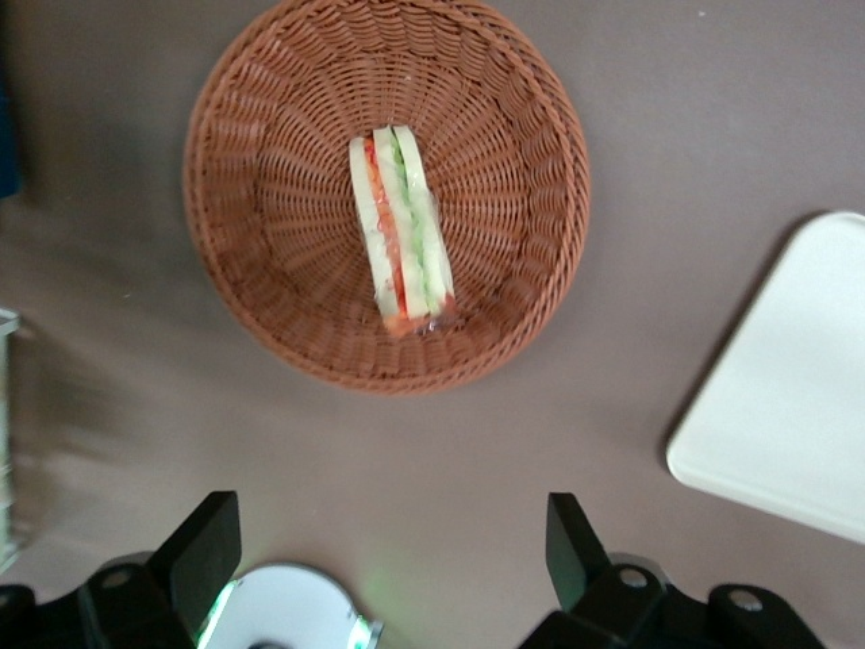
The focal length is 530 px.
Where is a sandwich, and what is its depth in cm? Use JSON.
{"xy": [398, 215], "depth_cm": 34.6}
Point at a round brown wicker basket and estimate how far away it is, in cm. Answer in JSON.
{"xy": [319, 73], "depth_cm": 38.8}
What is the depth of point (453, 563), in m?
0.56
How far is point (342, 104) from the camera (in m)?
0.39
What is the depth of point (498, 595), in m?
0.57
